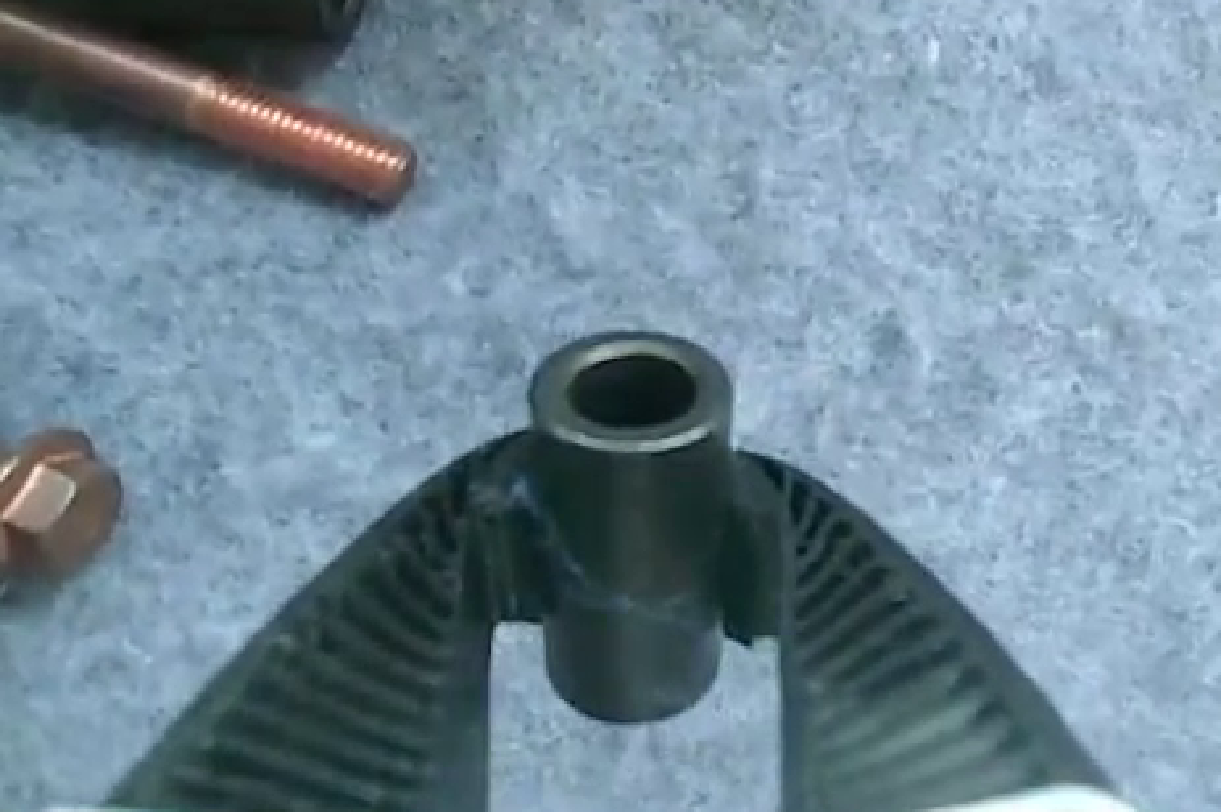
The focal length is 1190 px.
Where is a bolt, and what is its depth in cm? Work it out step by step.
Pixel: (43, 504)
Edge pixels: (5, 579), (17, 448)
Apparent size = sqrt((17 - 5)^2 + (579 - 448)^2) = 132 px
Actual size ≈ 1.7 cm
Depth = focal length * actual size / apparent size = 1190 * 1.7 / 132 = 15.3 cm
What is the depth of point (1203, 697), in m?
0.162
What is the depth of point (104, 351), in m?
0.172
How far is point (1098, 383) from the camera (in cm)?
16.6
